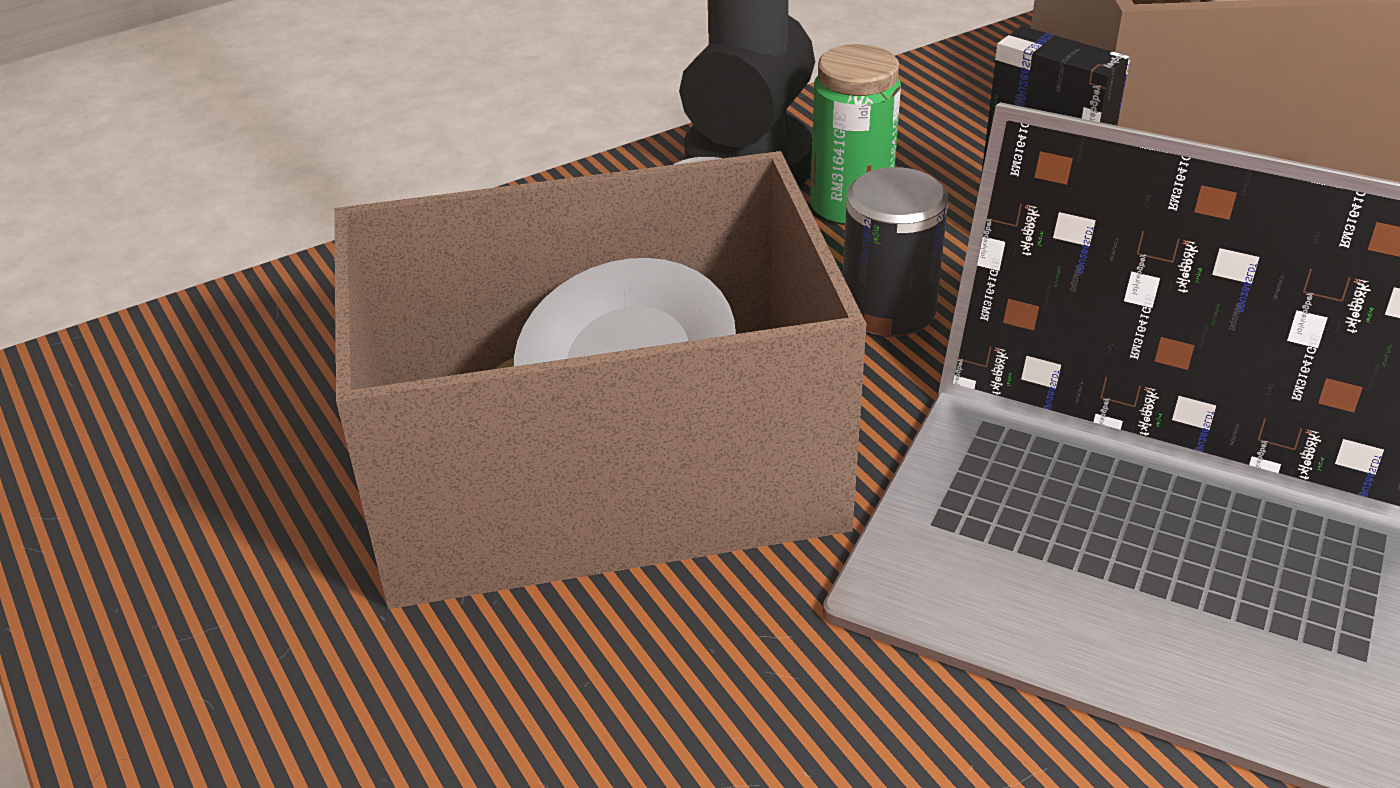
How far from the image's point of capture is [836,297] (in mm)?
828

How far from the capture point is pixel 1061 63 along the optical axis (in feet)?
3.363

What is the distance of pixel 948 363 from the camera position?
0.988 metres

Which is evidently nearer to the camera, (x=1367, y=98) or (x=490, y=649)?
(x=490, y=649)

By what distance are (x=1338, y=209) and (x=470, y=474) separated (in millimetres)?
546

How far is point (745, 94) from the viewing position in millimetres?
1155

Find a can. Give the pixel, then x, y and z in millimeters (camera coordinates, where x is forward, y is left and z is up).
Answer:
(895, 248), at (1010, -142, 105)

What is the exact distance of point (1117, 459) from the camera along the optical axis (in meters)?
0.939

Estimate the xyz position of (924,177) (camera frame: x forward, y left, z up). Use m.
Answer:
(1.034, -0.167, 0.161)

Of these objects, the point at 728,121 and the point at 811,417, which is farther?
the point at 728,121

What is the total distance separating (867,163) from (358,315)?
18.15 inches

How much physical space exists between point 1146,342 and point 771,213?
267mm

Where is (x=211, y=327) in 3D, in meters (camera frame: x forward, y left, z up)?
(1.097, 0.384, 0.052)

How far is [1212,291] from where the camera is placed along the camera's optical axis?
0.893 m

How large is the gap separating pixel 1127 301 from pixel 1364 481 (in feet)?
0.613

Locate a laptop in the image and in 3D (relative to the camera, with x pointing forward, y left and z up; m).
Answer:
[1163, 452], at (0.942, -0.313, -0.040)

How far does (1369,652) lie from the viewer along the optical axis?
80.9 cm

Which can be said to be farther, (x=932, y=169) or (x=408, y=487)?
(x=932, y=169)

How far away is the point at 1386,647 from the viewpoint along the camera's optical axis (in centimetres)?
81.2
